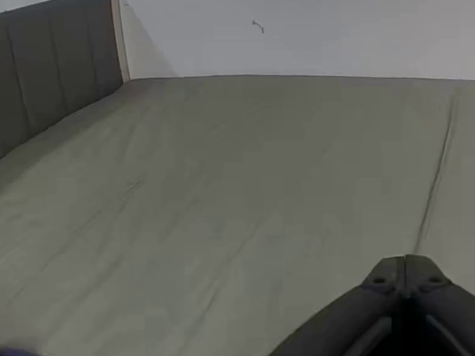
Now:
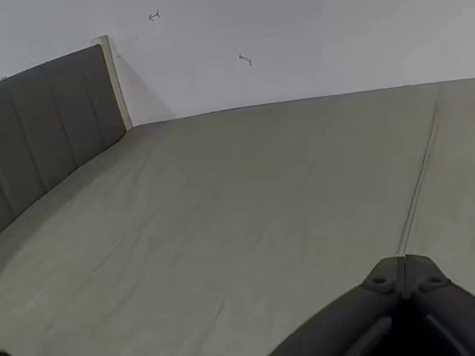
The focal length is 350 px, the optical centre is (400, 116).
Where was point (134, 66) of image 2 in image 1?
[141, 17]
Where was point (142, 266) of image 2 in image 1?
[128, 236]
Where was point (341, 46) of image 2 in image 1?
[360, 28]
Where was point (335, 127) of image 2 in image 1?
[346, 111]
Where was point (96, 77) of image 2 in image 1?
[100, 23]
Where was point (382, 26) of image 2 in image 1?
[405, 14]
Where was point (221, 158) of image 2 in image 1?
[222, 126]
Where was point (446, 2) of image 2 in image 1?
[474, 0]
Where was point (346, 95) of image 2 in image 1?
[358, 79]
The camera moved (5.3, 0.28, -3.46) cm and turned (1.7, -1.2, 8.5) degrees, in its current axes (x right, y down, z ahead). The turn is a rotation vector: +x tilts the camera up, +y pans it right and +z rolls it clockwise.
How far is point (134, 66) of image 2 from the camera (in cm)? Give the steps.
Match in image 1: (141, 17)
Lens distortion: too large to triangulate
Depth by eye ≈ 109.1 cm
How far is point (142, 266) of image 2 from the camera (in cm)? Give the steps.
Match in image 1: (128, 236)
Lens distortion: too large to triangulate
Depth by eye ≈ 41.8 cm
